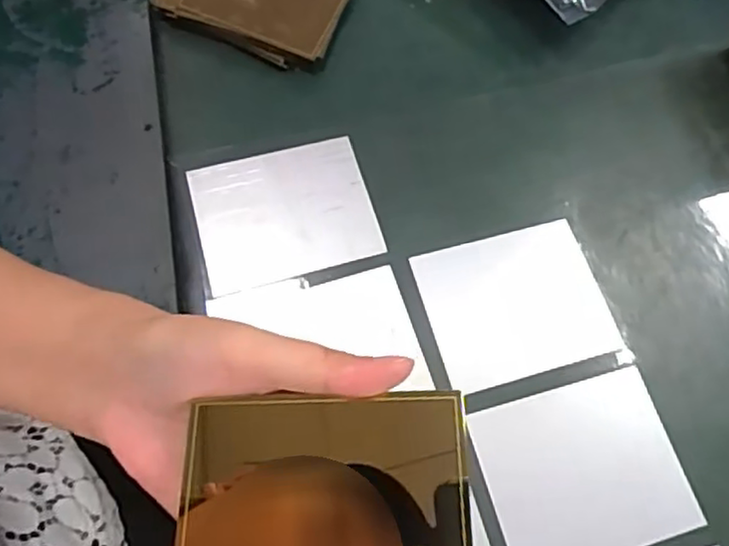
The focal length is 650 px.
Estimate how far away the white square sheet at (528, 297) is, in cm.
36.4
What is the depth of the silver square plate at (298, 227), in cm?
37.9
